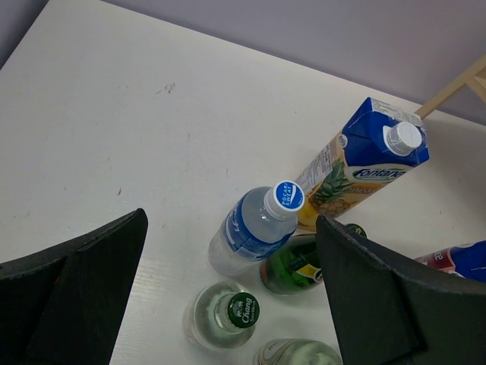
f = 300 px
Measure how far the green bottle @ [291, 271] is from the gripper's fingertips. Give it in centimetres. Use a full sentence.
The distance from the fingertips to the green bottle @ [291, 271] is 22.1 cm.
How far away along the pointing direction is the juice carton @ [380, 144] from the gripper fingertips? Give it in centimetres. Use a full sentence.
The juice carton @ [380, 144] lies ahead of the gripper tips, along the gripper axis, by 13.3 cm.
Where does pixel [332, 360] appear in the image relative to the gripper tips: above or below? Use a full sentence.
In the image, pixel [332, 360] is below the gripper tips.
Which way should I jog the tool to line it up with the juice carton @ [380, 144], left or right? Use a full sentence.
Relative to the gripper, the juice carton @ [380, 144] is on the right.
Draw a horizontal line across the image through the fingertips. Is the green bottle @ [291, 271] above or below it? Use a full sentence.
The green bottle @ [291, 271] appears below the fingertips in the image.
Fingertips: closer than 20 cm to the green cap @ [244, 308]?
Yes
